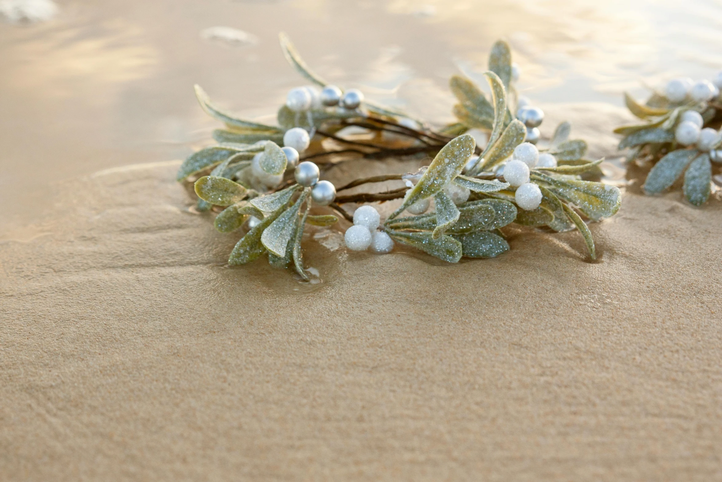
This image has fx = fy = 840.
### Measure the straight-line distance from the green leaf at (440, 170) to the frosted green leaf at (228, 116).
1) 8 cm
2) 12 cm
2

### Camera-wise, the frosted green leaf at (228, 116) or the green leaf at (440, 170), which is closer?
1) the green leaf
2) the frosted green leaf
1

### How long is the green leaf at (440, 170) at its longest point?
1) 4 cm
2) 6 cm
1

